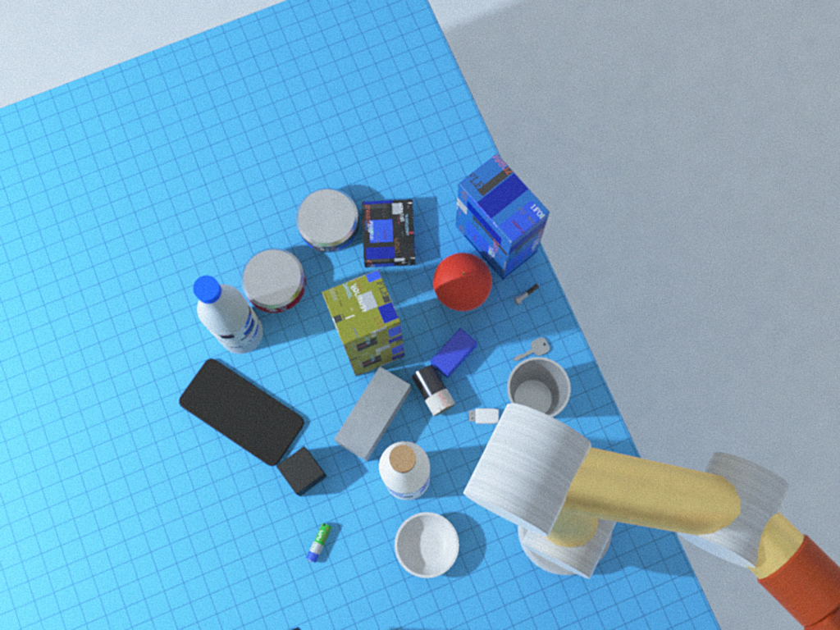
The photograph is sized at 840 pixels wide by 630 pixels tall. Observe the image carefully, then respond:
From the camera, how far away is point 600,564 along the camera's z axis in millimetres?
1373

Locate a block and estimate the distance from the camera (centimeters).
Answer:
(301, 471), 136.2 centimeters

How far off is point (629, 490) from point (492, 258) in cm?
46.6

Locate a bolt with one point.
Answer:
(526, 294)

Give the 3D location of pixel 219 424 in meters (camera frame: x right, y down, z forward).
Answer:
(-0.266, 0.145, 1.414)

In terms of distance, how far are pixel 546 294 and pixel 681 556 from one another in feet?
1.269

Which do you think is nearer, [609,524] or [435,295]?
[609,524]

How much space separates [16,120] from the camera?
153.1cm

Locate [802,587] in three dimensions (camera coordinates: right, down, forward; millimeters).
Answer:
(406, 289, 1130)

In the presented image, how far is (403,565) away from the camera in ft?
4.432

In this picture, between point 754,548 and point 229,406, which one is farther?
point 229,406

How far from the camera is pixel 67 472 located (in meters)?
1.410

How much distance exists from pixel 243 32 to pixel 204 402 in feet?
1.800

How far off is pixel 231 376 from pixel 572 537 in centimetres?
51.3

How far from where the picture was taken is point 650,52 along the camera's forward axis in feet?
7.725

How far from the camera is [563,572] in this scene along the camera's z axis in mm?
1339

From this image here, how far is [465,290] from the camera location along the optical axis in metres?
1.392

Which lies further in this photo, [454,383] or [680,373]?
[680,373]

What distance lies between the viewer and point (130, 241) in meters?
1.486
